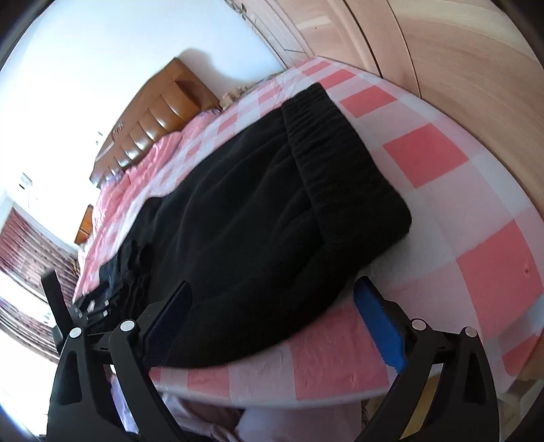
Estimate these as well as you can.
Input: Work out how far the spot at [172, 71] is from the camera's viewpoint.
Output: 119 centimeters
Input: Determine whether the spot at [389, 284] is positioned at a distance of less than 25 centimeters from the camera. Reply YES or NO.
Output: YES
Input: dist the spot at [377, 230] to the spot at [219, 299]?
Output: 13 centimeters
